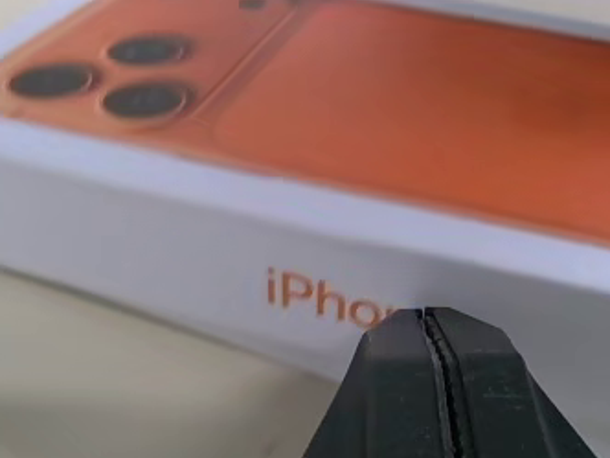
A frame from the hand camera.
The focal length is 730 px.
is pixel (43, 124) closer than 2 in to the camera
True or false?

False

Using depth, how far is pixel (441, 159) from pixel (474, 45)?

1.8 in or so.

Next, the distance between pixel (449, 265) and pixel (43, 124).

approx 2.8 in

7.8 in — is pixel (474, 45) closer than that to the camera? True or false?

True

depth of pixel (24, 30) relative to pixel (552, 447), how much more

About 3.5 in further away.

Nearer to camera: pixel (300, 361), or pixel (449, 265)?

Pixel (449, 265) is closer.

What's the camera's distance to pixel (441, 159)?

I'd estimate 4.4 in.

